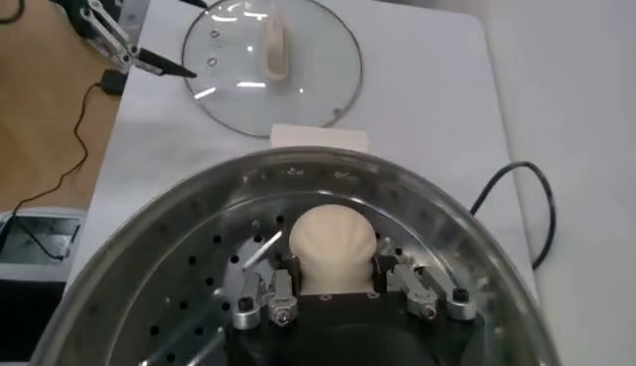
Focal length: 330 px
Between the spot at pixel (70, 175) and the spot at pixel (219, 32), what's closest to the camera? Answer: The spot at pixel (219, 32)
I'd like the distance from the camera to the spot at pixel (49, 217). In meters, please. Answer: About 0.877 m
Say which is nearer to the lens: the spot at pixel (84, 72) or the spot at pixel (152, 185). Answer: The spot at pixel (152, 185)
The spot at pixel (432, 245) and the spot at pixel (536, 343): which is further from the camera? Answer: The spot at pixel (432, 245)
